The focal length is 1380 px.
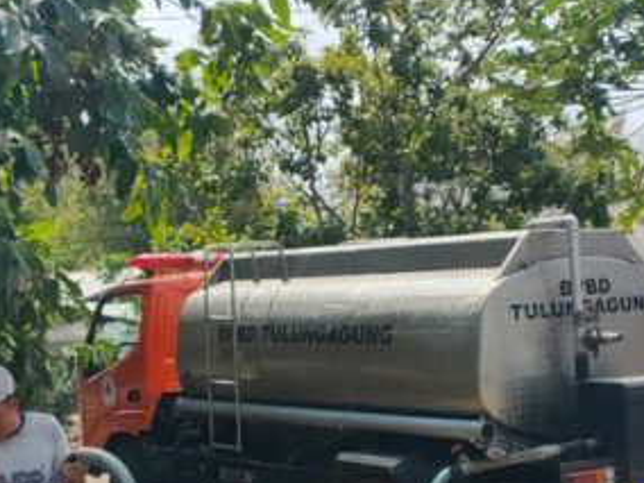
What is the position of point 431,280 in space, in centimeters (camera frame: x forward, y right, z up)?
(948, 76, -26)

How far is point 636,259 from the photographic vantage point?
32.7 ft

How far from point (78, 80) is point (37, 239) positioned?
4.84 ft

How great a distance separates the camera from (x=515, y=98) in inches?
447

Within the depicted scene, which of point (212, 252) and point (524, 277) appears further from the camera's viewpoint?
point (212, 252)

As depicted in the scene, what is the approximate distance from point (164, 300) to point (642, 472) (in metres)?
5.17

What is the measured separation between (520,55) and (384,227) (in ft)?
19.0

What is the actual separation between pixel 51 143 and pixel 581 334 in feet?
12.5

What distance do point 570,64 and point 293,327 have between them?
304 cm

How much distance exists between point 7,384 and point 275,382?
5.22 metres

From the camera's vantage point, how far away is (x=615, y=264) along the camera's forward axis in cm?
968

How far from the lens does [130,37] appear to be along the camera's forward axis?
253 inches

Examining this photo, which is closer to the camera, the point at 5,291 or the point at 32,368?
the point at 5,291

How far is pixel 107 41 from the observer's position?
622 cm

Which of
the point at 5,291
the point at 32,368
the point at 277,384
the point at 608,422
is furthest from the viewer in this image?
the point at 277,384

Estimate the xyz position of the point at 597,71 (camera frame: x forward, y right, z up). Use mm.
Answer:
(11016, 2194, 1354)

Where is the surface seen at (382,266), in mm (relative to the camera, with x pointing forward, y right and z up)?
(10209, 445, -185)

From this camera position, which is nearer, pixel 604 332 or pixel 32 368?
pixel 32 368

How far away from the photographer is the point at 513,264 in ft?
29.8

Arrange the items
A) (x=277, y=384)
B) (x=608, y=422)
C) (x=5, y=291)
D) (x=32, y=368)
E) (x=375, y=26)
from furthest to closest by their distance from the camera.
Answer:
(x=375, y=26) > (x=277, y=384) > (x=608, y=422) > (x=32, y=368) > (x=5, y=291)

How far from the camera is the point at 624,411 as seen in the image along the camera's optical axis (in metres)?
8.71

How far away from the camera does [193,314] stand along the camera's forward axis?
1185 centimetres

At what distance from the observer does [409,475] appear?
9.26 meters
